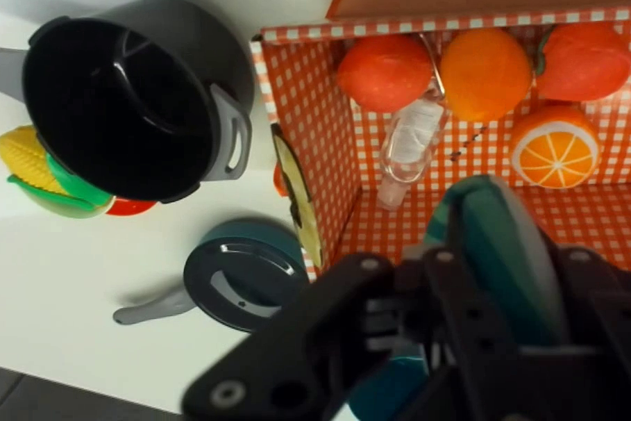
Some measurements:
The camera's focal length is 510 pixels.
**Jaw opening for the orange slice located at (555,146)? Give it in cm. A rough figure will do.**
Around 5 cm.

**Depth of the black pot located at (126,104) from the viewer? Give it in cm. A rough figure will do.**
Around 36 cm.

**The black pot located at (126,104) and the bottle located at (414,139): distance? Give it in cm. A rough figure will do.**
Around 21 cm.

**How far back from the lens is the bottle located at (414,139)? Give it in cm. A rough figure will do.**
Around 36 cm.

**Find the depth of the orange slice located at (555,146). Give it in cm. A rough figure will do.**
Around 32 cm.

